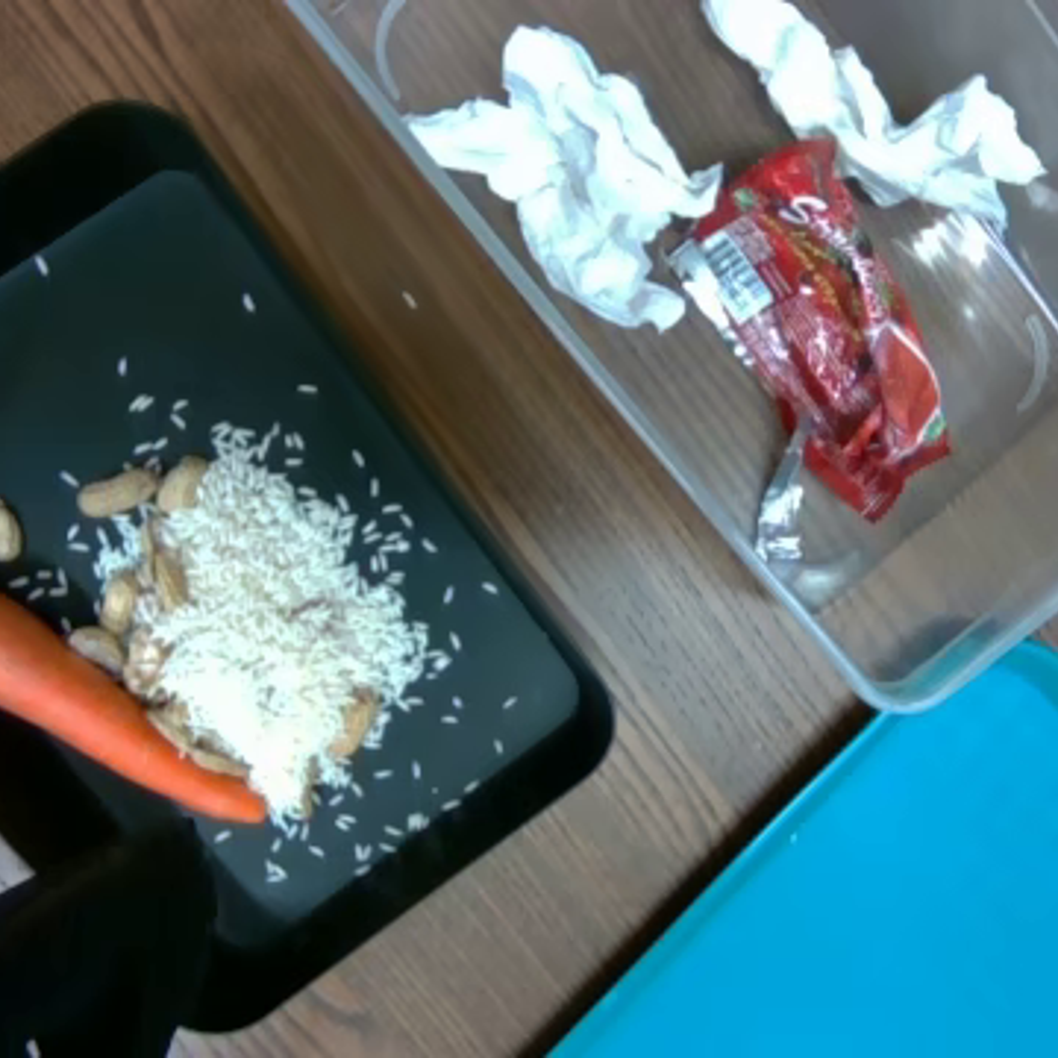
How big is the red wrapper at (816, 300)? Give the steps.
Actual span ≈ 12.3 cm
Edge pixels: (736, 181), (926, 464)
Apparent span = √((926 − 736)² + (464 − 181)²) = 341 px
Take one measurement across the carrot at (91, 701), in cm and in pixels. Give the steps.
Actual span ≈ 2.4 cm
Edge pixels: (66, 740), (108, 677)
Apparent span = √((108 − 66)² + (740 − 677)²) = 76 px
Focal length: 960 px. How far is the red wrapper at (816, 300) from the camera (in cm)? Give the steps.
Distance from the camera = focal length × actual span / apparent span = 960 × 12.3 / 341 = 34.6 cm
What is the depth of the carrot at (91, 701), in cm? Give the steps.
Distance from the camera = focal length × actual span / apparent span = 960 × 2.4 / 76 = 30.3 cm
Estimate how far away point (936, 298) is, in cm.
38.2
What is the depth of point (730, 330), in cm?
36.6
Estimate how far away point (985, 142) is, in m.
0.33
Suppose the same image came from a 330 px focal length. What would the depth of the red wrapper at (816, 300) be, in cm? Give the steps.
Distance from the camera = focal length × actual span / apparent span = 330 × 12.3 / 341 = 11.9 cm
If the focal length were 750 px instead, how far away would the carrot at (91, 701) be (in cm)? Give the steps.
Distance from the camera = focal length × actual span / apparent span = 750 × 2.4 / 76 = 23.7 cm
